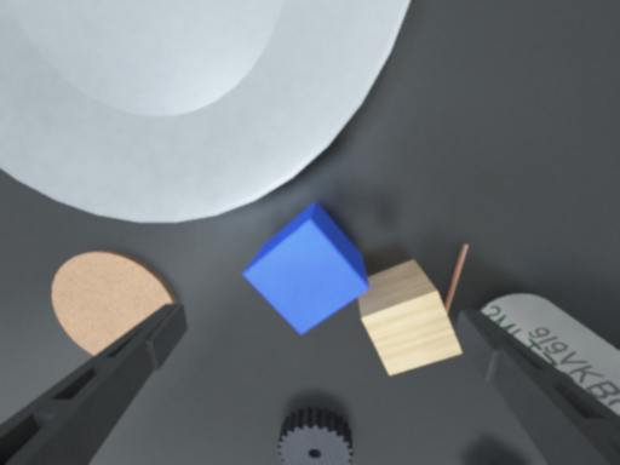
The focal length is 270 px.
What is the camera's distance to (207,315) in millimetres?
185

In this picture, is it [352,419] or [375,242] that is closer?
[375,242]

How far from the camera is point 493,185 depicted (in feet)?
0.47

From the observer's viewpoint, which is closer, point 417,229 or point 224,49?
point 224,49

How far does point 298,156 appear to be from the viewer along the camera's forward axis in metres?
0.13

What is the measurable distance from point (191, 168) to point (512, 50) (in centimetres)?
16.7

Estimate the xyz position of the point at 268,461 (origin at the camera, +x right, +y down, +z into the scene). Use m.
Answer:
(-0.035, 0.192, 0.223)

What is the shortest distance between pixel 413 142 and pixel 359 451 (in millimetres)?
231

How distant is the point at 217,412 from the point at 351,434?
0.11m

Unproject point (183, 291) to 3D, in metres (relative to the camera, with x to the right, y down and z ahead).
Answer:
(-0.086, 0.040, 0.180)

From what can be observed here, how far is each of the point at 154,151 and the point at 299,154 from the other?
82mm

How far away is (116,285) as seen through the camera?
0.586 ft

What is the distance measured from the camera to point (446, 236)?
155 millimetres

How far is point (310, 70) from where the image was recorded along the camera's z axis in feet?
0.41

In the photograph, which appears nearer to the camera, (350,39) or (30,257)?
(350,39)

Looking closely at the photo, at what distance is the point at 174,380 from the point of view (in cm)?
20.5

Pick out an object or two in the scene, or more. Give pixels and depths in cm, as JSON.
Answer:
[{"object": "coaster", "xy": [105, 297], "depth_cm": 18.2}, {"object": "block", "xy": [309, 269], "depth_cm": 12.1}, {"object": "gear", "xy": [315, 435], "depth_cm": 18.9}]

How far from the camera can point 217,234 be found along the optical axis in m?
0.17
